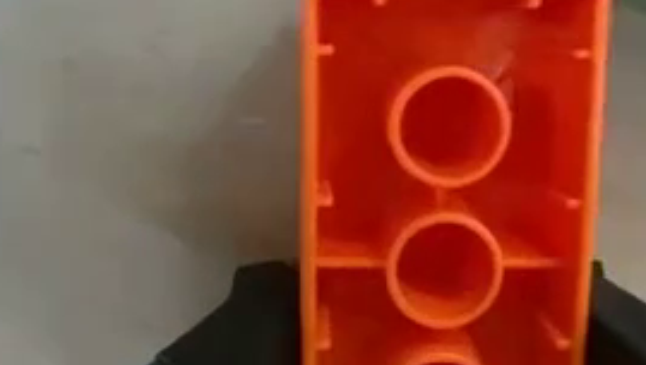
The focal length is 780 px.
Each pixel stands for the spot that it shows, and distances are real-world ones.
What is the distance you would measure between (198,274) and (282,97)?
27 mm

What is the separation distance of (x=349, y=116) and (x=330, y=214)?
1.2cm

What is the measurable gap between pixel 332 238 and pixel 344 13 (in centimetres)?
2.6

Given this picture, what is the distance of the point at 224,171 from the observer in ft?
0.341

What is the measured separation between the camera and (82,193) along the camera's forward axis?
0.344 ft

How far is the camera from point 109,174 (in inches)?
4.11

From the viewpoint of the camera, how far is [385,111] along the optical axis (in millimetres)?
89

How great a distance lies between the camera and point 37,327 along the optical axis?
10.9 centimetres

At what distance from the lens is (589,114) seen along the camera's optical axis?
7.9cm

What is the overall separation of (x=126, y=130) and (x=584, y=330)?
62mm

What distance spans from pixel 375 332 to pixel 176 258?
3.0cm

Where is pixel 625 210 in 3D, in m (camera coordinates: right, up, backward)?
(0.041, -0.004, -0.105)

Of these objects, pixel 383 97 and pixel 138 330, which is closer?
pixel 383 97

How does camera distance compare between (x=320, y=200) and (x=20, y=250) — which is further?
(x=20, y=250)

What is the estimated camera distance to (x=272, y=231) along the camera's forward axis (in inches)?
4.16

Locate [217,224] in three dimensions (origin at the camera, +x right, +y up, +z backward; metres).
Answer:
(-0.014, -0.006, -0.106)

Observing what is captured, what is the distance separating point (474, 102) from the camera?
84 mm

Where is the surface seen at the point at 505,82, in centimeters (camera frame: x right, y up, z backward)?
(2.1, 1.1, -8.8)

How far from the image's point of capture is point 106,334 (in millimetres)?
109
